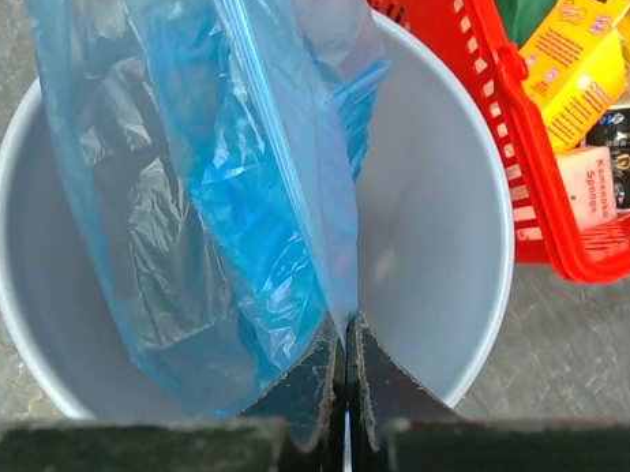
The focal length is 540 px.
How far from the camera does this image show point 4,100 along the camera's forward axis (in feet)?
1.623

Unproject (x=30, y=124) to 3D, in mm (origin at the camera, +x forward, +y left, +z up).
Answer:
(238, 121, 47)

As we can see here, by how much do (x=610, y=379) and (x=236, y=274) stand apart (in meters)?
0.552

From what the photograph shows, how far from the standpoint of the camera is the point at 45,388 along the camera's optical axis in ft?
0.730

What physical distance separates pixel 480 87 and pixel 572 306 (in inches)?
12.84

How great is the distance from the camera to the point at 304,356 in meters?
0.107

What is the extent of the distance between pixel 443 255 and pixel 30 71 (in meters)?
0.412

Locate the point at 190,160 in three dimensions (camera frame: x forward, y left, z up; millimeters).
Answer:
(191, 43, 26)

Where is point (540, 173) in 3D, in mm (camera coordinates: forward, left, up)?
(325, -141, 39)

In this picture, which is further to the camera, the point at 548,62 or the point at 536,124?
the point at 548,62

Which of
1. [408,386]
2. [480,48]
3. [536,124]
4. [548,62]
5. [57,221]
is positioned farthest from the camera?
[548,62]

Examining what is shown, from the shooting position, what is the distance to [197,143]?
191 millimetres

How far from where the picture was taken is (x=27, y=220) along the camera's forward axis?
0.800 feet

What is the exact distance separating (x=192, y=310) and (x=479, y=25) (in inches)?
10.14

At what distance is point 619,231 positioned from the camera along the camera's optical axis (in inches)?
16.87

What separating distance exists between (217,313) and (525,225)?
0.251 meters

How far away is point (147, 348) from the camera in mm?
218

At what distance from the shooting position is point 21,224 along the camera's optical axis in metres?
0.239

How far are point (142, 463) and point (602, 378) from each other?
0.661 m

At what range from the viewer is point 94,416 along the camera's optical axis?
0.225 meters

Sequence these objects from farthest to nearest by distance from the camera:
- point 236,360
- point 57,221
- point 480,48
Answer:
point 480,48
point 57,221
point 236,360

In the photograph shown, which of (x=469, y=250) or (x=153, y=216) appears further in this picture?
(x=469, y=250)

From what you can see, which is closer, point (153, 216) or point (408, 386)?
point (408, 386)
